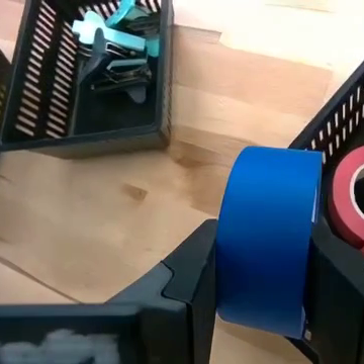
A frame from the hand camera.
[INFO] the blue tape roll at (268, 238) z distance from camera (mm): 83
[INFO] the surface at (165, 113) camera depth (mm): 211
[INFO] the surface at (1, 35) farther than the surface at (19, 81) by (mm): 104
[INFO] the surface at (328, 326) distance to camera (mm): 73
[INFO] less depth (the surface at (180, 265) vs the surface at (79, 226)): surface at (180, 265)
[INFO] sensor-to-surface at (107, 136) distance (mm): 208
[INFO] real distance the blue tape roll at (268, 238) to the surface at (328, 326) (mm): 25
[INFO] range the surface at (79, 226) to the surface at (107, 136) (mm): 81
